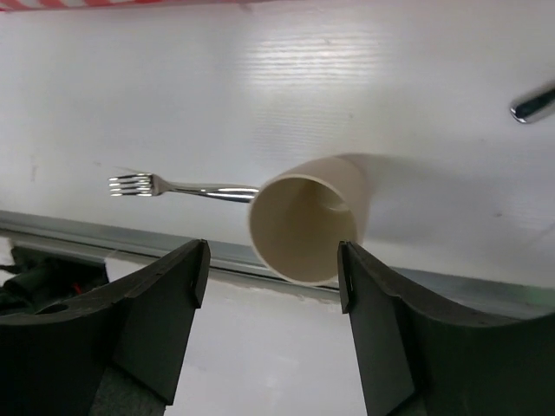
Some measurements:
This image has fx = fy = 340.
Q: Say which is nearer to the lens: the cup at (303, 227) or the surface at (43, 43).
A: cup at (303, 227)
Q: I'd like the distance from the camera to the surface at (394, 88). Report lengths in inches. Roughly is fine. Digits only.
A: 10
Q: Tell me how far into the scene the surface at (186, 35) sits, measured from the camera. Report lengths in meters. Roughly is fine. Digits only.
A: 0.31
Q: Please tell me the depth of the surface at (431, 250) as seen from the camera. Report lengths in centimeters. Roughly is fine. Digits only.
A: 30
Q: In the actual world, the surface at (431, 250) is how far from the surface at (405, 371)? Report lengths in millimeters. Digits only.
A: 250
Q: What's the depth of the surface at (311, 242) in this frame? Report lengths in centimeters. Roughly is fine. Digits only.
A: 27
